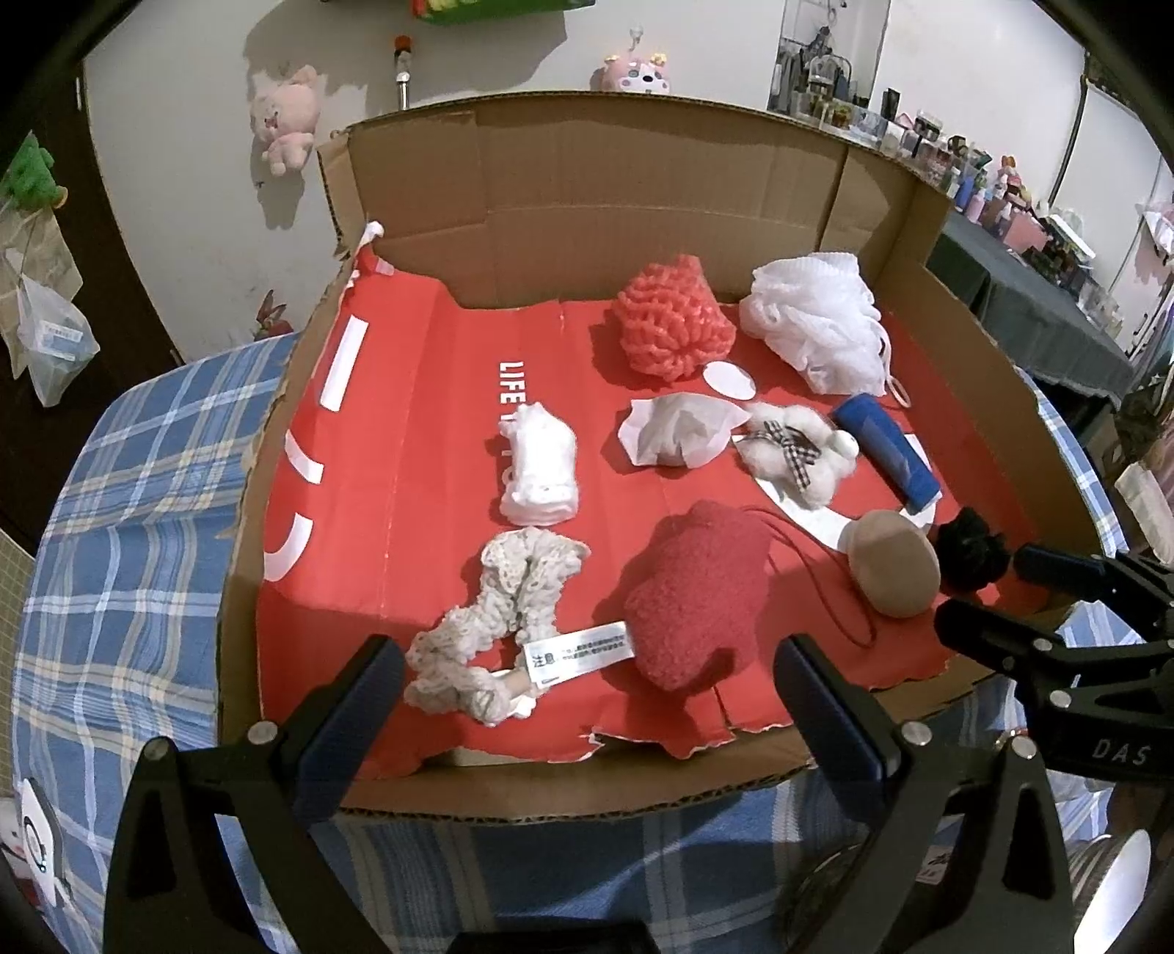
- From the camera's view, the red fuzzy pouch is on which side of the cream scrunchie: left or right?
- Right
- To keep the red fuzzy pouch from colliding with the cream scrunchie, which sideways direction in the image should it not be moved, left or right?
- Left
